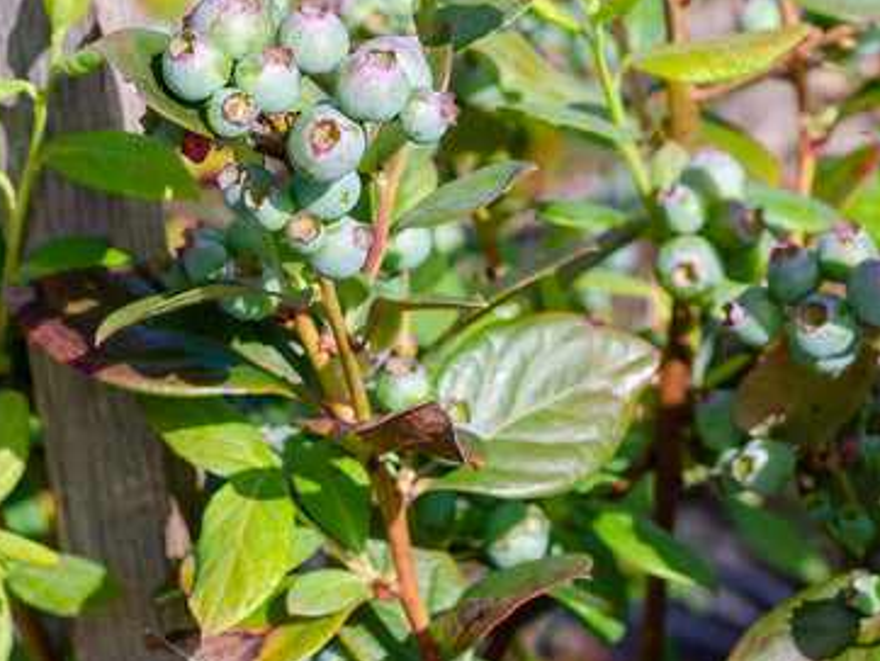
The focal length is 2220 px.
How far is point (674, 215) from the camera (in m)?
0.428
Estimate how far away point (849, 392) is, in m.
0.406
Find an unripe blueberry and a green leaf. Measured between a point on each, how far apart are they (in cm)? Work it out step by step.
Unripe blueberry: pixel (232, 20), depth ~ 32.4 cm
Green leaf: pixel (545, 399), depth ~ 40.3 cm
Difference across the image ~ 7.6 cm
Depth difference = 40.3 - 32.4 = 7.9 cm
Straight-line distance = sqrt(difference across the image**2 + depth difference**2) = sqrt(7.6**2 + 7.9**2) = 11.0 cm
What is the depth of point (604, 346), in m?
0.408
